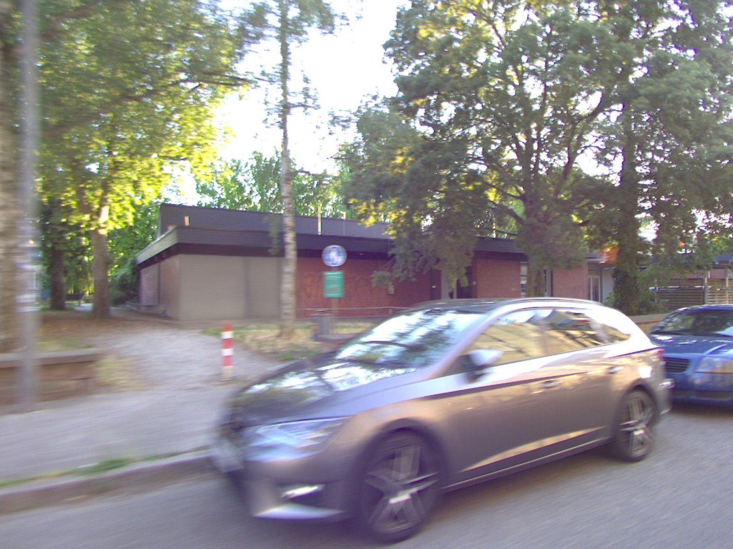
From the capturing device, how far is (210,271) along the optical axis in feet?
66.8

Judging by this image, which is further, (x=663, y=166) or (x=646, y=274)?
(x=646, y=274)

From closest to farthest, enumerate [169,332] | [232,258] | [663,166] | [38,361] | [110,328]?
[38,361], [663,166], [169,332], [110,328], [232,258]

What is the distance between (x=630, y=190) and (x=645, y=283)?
27.0ft

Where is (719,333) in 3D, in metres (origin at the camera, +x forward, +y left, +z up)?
(6.21, -4.67, -0.75)

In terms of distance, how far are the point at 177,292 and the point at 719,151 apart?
18639 mm

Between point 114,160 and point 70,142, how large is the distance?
11.6 metres

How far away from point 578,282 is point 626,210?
1613 cm

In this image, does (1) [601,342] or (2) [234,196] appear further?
(2) [234,196]

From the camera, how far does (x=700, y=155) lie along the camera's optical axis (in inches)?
412

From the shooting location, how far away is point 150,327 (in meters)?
14.4

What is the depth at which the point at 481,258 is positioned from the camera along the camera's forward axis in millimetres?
24461

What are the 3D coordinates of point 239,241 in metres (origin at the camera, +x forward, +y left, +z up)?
(19.85, 5.48, 1.36)

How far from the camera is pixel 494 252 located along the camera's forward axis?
2514 centimetres

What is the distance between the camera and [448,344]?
340cm

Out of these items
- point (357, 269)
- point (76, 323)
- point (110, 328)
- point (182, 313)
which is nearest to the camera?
point (110, 328)

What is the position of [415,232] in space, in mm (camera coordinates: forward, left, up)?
(18728, -1968, 1614)

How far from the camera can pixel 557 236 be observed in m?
13.0

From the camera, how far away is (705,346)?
5.82m

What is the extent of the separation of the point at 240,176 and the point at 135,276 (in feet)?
61.4

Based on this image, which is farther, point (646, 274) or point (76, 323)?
point (646, 274)

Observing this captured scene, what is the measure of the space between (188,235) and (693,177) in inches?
671

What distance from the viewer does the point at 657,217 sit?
668 inches
